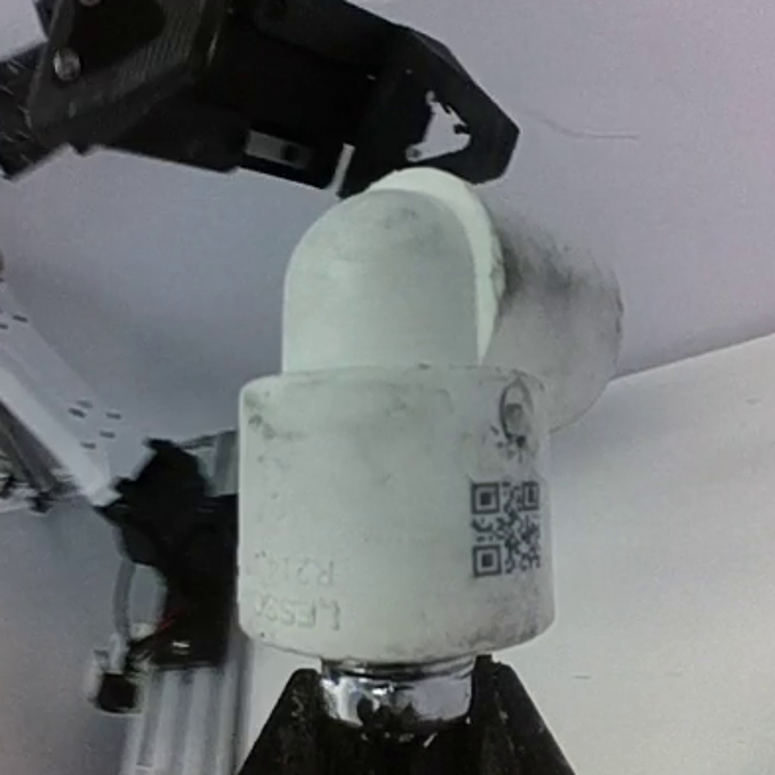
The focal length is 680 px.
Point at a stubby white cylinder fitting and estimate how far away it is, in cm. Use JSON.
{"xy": [395, 493], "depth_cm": 6.7}
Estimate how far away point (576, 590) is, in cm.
51.0
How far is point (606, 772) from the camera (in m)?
0.382
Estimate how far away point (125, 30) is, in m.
0.154
